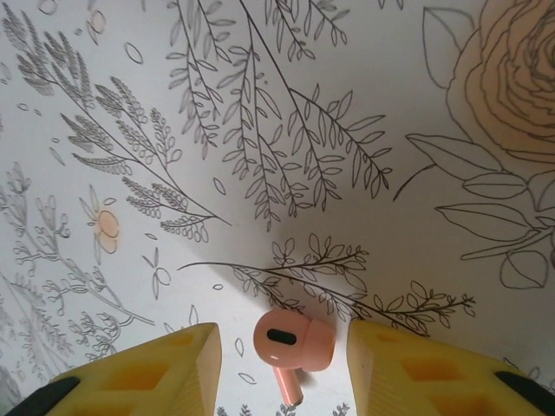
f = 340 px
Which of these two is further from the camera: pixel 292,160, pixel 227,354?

pixel 227,354

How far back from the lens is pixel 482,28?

0.064 metres

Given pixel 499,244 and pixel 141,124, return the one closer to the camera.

pixel 499,244

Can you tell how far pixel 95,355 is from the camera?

0.155 metres

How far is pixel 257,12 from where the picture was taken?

0.081 metres

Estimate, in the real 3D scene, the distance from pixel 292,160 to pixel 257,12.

0.037 metres

